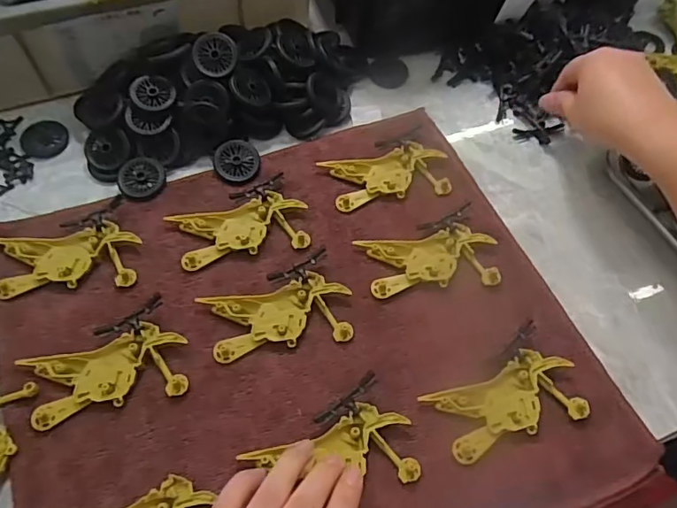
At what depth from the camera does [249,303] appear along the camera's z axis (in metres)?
0.380

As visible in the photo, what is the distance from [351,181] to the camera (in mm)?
444

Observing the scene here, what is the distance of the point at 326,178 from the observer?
0.445m

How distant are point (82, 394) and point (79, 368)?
2.1cm

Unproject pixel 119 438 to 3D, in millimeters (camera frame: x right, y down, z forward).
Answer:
(-141, 119, 338)

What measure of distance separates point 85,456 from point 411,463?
0.207 metres

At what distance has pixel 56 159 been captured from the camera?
0.451 metres

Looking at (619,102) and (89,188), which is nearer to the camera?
(619,102)

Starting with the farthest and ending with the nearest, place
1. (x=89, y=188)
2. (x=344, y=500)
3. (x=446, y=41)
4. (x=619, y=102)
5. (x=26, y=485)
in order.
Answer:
(x=446, y=41) → (x=89, y=188) → (x=619, y=102) → (x=26, y=485) → (x=344, y=500)

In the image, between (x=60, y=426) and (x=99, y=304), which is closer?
(x=60, y=426)

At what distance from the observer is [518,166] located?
470mm

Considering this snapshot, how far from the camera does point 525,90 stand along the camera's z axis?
19.73 inches

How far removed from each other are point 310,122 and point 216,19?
0.125 meters

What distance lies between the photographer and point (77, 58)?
452 millimetres

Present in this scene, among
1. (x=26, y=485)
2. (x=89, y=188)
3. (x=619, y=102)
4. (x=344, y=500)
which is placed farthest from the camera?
(x=89, y=188)

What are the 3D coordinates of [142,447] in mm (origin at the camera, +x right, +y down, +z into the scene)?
(-125, 124, 337)

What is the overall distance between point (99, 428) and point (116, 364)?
0.042m

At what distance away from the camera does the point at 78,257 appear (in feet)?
1.286

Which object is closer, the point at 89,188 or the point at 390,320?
the point at 390,320

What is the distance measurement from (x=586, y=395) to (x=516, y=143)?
23.5 cm

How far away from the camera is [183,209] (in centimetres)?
42.6

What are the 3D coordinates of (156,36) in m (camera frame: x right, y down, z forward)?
(-0.159, -0.190, 0.459)

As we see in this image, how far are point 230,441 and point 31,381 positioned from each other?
13.7 cm
